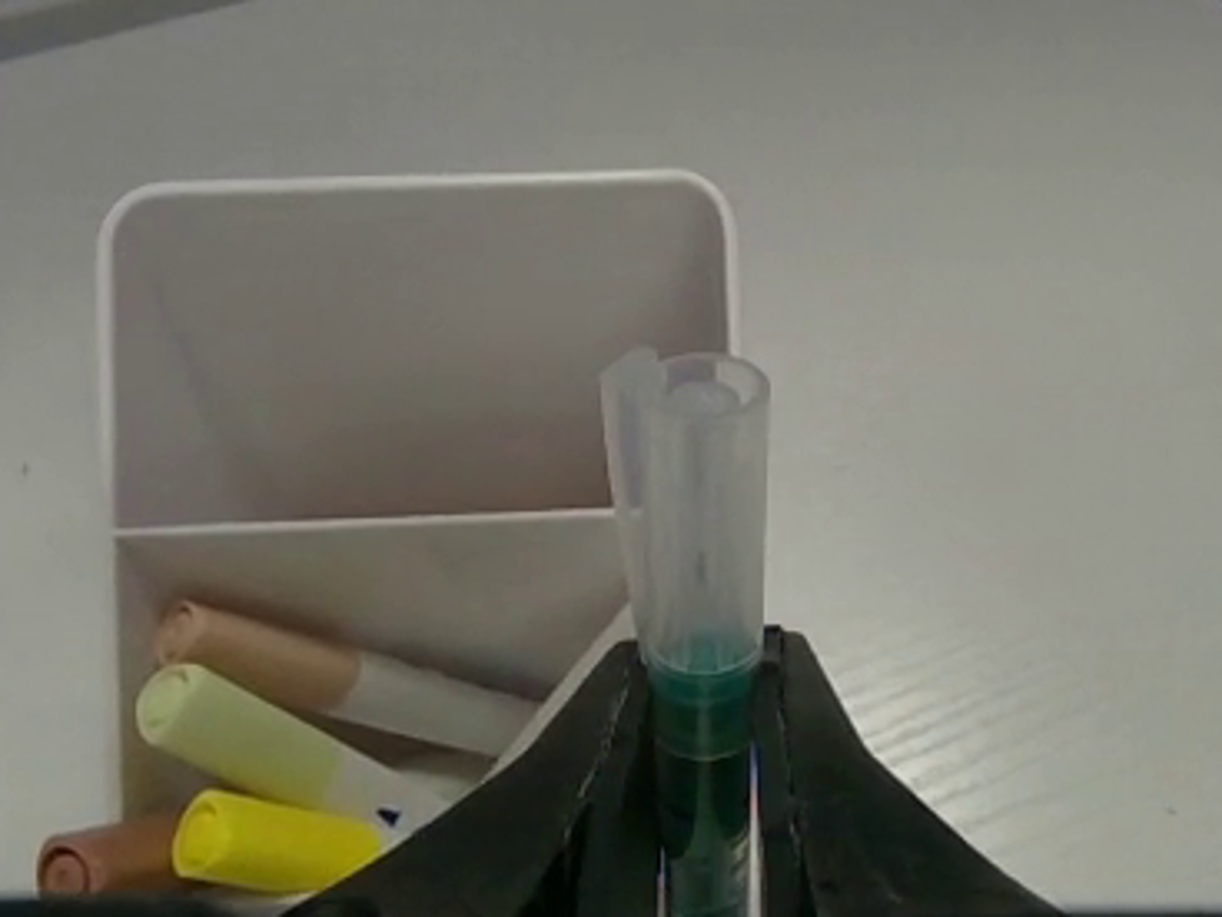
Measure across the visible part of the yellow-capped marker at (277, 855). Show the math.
True size ~ 1.1 cm
Edge pixels: (271, 891), (286, 809)
Size in the image = sqrt((286 - 271)**2 + (891 - 809)**2) = 83 px
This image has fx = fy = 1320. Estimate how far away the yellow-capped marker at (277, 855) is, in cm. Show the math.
Depth = focal length * true size / size in the image = 1320 * 1.1 / 83 = 17.5 cm
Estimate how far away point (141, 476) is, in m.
0.198
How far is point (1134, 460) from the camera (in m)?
0.338
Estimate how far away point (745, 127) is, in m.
0.388
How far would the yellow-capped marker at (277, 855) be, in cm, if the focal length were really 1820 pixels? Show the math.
Depth = focal length * true size / size in the image = 1820 * 1.1 / 83 = 24.1 cm
